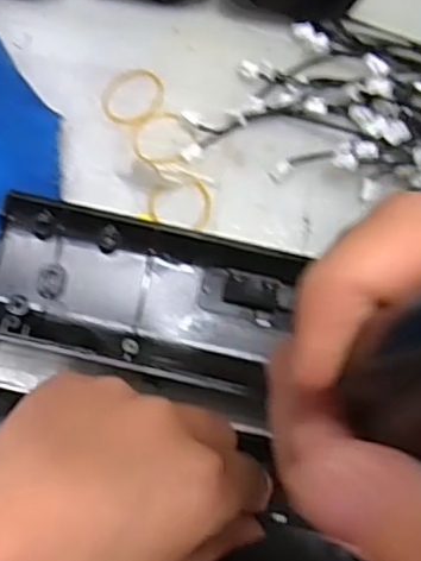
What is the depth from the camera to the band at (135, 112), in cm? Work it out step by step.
Edges: (101, 98), (164, 98)
Actual span across the line of sight ≈ 3.1 cm
Span in the image = 164 − 101 = 63 px
Focal length ≈ 710 px
Distance from the camera = focal length × actual span / span in the image = 710 × 3.1 / 63 = 34.9 cm
